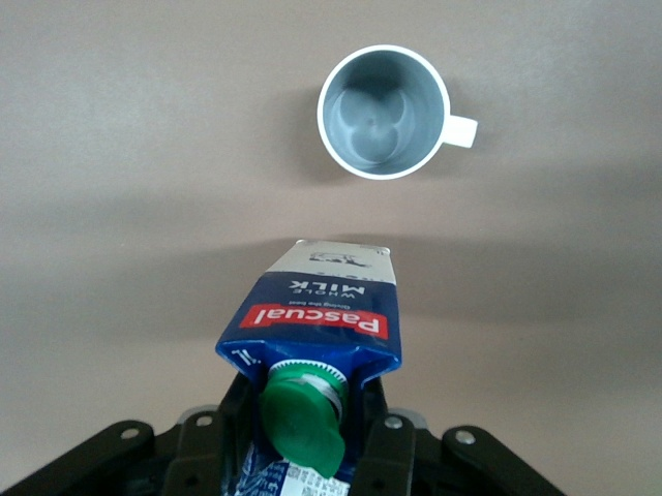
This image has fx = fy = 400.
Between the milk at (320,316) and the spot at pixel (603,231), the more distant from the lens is the spot at pixel (603,231).
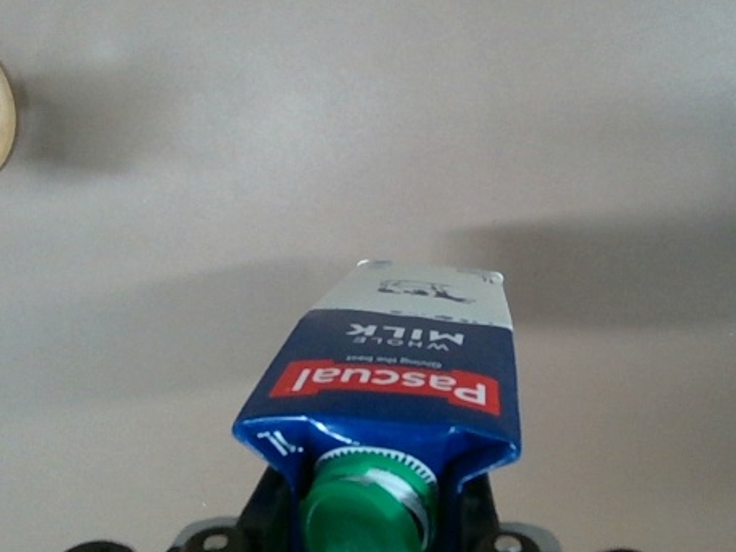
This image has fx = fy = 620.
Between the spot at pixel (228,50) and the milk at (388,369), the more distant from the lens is the spot at pixel (228,50).
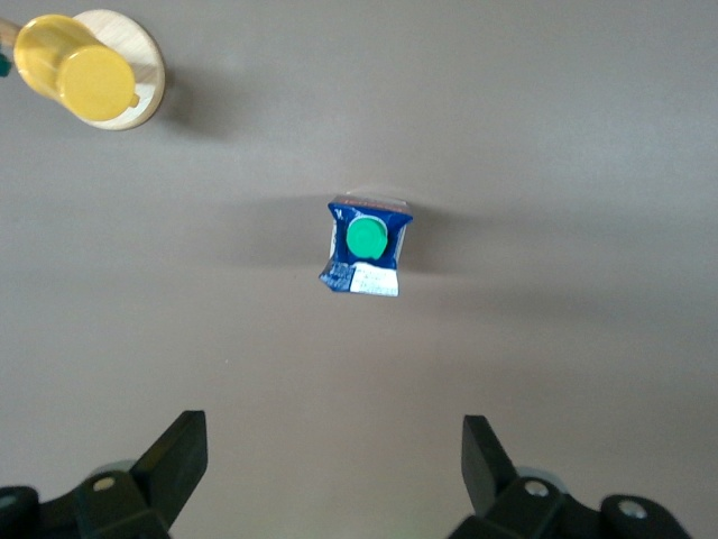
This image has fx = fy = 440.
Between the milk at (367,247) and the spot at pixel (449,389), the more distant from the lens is the spot at pixel (449,389).
